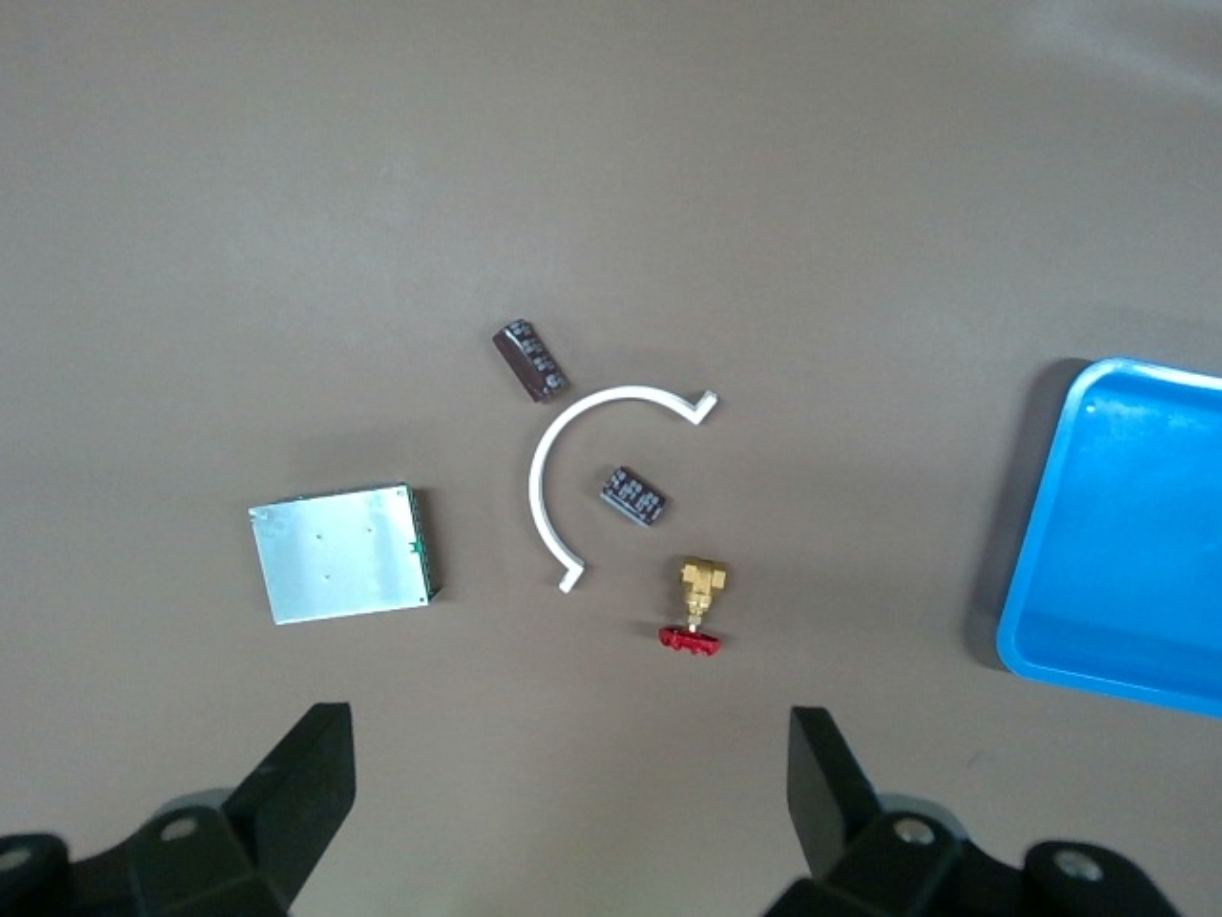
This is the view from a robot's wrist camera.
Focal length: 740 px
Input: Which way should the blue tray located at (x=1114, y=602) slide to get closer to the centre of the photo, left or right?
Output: left
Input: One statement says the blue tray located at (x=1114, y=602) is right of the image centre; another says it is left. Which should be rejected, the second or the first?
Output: the second
